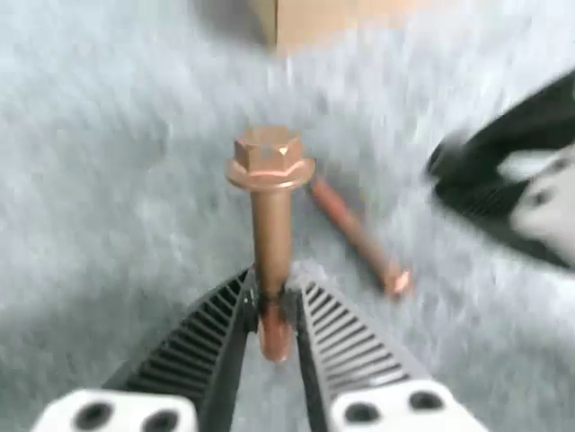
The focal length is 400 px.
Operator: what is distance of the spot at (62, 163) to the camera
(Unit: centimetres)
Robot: Estimated at 22.1 centimetres.
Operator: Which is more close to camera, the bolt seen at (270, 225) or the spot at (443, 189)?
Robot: Should be the bolt seen at (270, 225).
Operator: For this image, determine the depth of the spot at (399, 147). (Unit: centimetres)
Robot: 23.1 centimetres or so.
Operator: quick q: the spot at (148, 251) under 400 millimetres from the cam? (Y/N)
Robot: Y
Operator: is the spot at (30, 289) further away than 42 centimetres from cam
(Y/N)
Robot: N
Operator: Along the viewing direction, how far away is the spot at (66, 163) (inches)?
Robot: It's roughly 8.7 inches from the lens.
